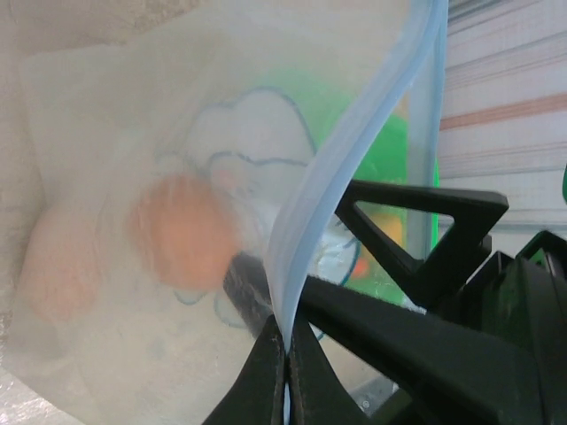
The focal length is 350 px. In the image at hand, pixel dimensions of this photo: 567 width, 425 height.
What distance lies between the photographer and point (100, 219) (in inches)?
12.29

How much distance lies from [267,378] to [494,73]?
0.813 m

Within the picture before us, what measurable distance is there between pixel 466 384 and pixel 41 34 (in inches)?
14.59

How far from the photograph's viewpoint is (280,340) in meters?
0.079

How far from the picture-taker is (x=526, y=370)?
74mm

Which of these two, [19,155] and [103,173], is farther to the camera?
[103,173]

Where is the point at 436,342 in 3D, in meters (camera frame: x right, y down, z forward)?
(0.037, 0.031, 0.082)

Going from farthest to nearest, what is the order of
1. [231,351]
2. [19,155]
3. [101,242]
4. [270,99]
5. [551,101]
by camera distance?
[551,101] > [270,99] > [231,351] > [101,242] > [19,155]

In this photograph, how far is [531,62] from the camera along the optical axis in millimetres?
636

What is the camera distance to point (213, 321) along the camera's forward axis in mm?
370

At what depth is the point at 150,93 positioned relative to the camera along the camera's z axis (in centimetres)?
34.4

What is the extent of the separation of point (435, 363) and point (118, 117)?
1.091ft

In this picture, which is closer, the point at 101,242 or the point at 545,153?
the point at 101,242

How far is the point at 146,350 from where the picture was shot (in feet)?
1.097

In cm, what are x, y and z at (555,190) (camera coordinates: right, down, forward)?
(49.7, -3.5, 61.5)

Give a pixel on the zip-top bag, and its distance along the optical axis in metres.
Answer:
(106,106), 0.318 metres

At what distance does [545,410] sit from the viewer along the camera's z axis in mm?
69

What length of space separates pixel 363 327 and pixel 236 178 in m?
0.308
